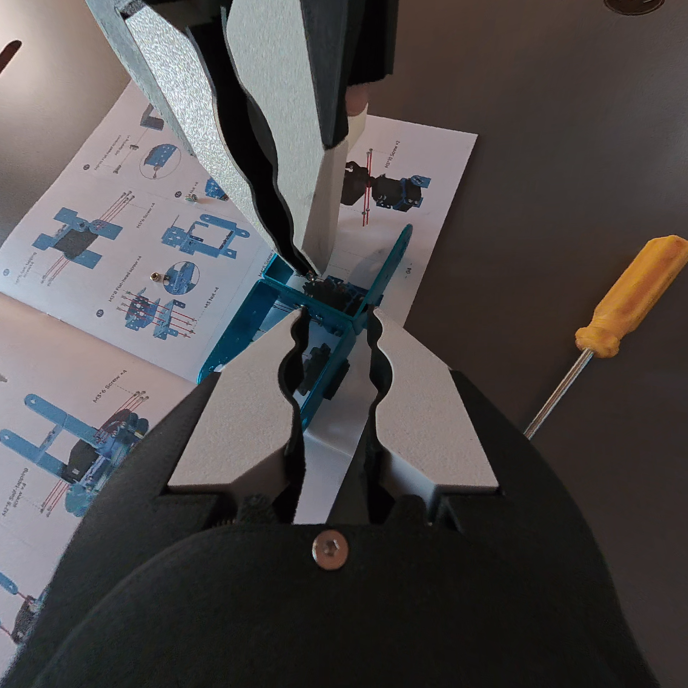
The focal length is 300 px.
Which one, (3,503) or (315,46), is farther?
(3,503)

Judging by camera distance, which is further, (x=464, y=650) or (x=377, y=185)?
(x=377, y=185)

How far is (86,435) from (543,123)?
1.052 ft

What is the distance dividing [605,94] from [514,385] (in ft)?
0.64

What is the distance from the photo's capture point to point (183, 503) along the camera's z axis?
0.06 m

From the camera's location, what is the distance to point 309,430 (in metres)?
0.16

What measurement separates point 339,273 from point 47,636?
164 millimetres

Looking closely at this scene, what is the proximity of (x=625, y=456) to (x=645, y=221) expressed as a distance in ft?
0.41

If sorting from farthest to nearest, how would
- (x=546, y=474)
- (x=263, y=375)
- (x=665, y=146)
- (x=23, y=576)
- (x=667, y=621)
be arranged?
1. (x=665, y=146)
2. (x=23, y=576)
3. (x=667, y=621)
4. (x=263, y=375)
5. (x=546, y=474)

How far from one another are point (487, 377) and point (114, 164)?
301 millimetres

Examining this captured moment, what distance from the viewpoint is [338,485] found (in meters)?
0.15

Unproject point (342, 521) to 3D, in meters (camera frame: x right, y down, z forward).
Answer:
(-0.001, 0.084, 0.145)

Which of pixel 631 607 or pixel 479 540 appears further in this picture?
pixel 631 607

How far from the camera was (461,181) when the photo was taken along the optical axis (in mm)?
185

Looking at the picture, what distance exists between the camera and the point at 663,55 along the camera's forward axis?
189 millimetres

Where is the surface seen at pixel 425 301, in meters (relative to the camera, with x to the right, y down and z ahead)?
(0.045, -0.024, 0.169)

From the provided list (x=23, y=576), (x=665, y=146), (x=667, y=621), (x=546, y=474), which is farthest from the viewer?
(x=665, y=146)

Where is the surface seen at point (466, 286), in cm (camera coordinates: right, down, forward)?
(6.7, -3.2, 16.8)

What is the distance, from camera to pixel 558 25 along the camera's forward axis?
0.676ft

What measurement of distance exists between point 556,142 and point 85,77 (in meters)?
0.38

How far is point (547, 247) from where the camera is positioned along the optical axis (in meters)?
0.17

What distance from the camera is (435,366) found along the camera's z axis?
0.10 metres

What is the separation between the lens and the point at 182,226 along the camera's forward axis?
8.02 inches
